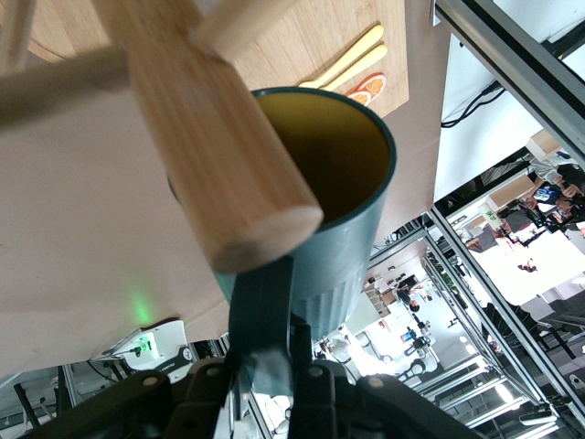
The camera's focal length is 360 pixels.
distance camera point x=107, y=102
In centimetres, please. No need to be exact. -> 36
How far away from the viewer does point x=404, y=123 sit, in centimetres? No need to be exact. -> 73
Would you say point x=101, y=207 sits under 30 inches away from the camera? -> yes
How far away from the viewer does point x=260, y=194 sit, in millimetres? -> 62
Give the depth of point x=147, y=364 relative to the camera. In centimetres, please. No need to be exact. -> 104
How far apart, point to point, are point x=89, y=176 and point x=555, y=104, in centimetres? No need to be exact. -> 55
